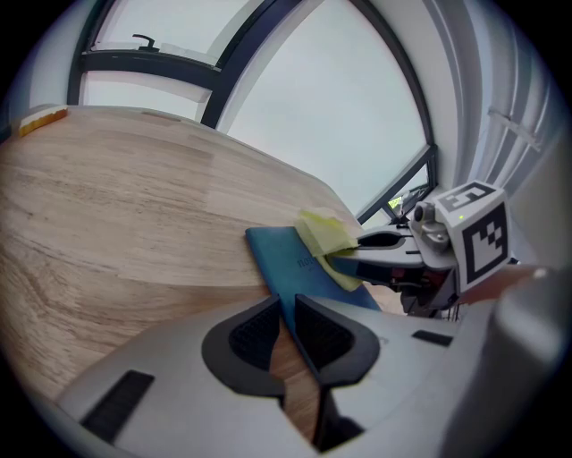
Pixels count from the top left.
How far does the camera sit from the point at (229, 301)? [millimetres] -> Around 88 millimetres.
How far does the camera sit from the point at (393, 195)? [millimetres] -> Around 1236 millimetres.
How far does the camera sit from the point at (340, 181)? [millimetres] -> Around 1060 millimetres.
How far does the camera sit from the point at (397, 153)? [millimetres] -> Around 931 millimetres.
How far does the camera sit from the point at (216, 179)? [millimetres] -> Around 174 millimetres.
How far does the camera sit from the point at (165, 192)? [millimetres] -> Around 112 millimetres.
